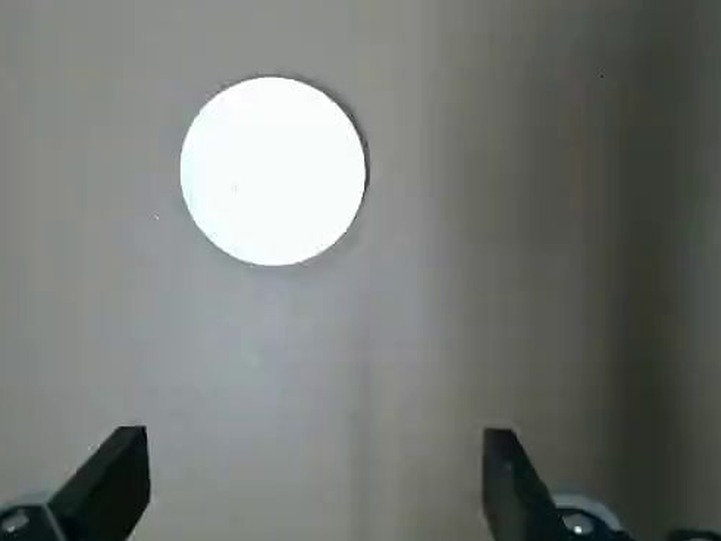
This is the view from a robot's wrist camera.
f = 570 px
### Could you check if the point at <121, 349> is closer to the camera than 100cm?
yes

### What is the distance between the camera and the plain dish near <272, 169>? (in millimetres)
576mm

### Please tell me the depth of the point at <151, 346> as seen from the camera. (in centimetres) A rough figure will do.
61cm

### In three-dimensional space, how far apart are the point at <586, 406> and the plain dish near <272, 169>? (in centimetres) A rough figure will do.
41cm

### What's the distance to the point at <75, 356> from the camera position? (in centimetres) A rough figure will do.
62cm

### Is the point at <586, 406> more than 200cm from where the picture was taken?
no

